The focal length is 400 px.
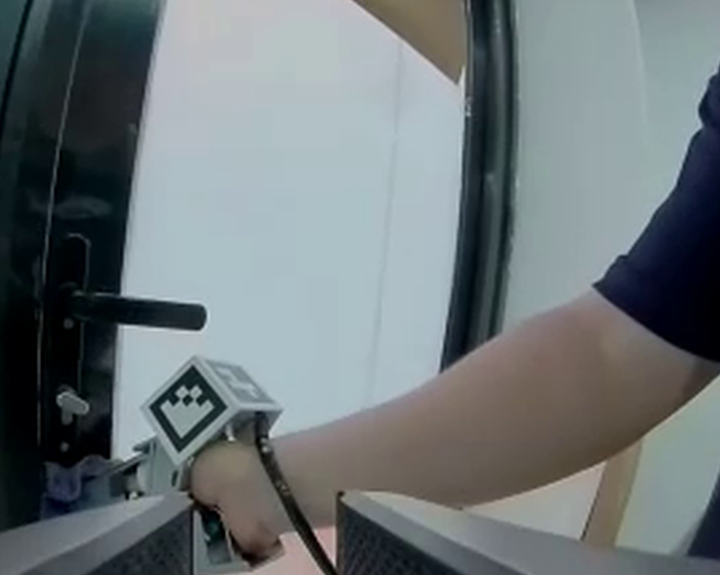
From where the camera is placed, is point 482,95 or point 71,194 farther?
point 482,95

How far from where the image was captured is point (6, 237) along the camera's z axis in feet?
0.725

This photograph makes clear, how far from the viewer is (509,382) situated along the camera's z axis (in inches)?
10.16

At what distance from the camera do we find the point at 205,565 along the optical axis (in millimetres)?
246

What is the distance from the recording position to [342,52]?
538 mm

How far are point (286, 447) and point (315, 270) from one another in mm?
298

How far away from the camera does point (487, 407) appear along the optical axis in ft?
0.837

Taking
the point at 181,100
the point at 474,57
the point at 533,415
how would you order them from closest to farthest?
the point at 533,415 → the point at 181,100 → the point at 474,57

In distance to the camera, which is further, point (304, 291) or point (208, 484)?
point (304, 291)

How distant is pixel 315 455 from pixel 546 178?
0.838m

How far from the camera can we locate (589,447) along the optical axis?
0.257 m

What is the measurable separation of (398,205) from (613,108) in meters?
0.563

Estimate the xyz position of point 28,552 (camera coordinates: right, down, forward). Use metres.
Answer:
(-0.063, 0.053, 0.053)

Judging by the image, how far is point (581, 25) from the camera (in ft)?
2.724

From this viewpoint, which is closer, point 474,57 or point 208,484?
point 208,484

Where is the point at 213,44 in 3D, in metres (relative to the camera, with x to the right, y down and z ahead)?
(-0.146, -0.268, 0.386)

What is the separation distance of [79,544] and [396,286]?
64.3cm

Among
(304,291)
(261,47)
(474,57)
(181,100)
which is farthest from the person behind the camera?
(474,57)

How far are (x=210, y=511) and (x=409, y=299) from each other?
0.525 meters

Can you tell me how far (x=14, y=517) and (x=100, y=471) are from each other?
0.088 metres

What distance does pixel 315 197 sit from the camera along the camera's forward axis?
52.7cm

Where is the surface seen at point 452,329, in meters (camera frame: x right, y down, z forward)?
(0.197, 0.087, 0.874)

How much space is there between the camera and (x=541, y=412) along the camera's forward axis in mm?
251
